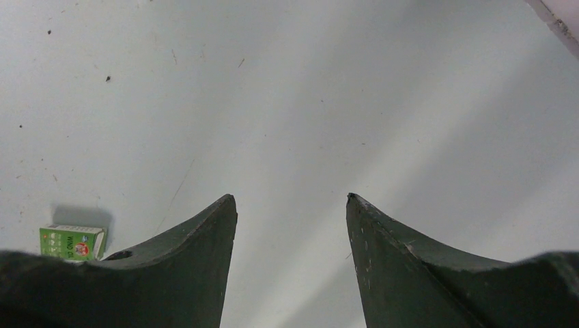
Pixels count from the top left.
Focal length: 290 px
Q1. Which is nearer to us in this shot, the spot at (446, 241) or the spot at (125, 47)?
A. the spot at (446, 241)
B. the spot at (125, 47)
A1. B.

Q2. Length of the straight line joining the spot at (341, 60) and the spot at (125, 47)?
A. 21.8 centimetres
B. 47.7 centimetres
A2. A.

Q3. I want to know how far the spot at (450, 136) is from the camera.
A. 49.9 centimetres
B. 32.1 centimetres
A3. B.

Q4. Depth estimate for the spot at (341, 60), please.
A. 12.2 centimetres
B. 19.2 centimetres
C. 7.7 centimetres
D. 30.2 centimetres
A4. D.

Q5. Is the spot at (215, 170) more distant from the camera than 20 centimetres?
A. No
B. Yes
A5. B.

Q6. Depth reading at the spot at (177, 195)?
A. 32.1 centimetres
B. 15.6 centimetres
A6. A.

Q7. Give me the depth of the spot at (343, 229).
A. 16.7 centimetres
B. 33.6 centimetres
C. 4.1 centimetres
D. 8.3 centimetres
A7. B.

